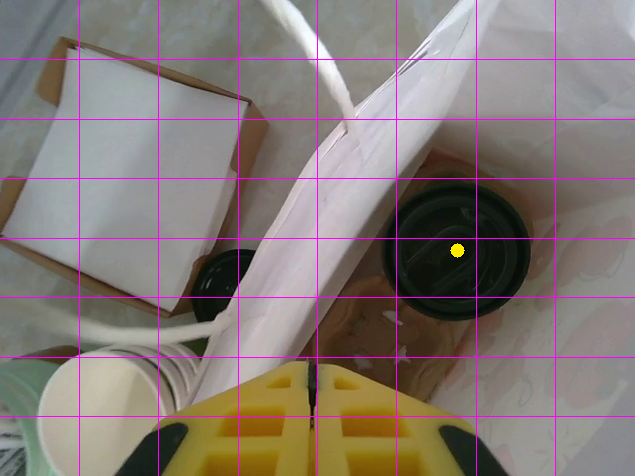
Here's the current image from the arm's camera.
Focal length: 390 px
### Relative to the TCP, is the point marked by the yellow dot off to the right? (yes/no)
yes

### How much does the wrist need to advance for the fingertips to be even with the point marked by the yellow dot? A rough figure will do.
147 mm more.

